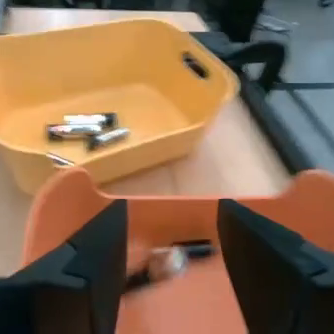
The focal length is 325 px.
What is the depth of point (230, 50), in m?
0.40
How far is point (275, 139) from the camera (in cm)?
32.7
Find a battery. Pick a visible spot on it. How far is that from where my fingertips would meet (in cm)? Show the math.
Where the fingertips would meet: at (175, 212), depth ~ 10.9 cm
Battery: at (171, 257), depth ~ 22.4 cm
Ahead = object depth - fingertip depth = 22.4 - 10.9 = 11.5 cm
Right of the fingertips ~ 0.9 cm
Down from the fingertips ~ 5.1 cm
Straight-line distance = sqrt(ahead**2 + right**2 + down**2) = sqrt(11.5**2 + 0.9**2 + 5.1**2) = 12.6 cm
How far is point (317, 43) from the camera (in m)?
2.48
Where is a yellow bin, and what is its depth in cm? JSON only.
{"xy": [92, 87], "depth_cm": 35.2}
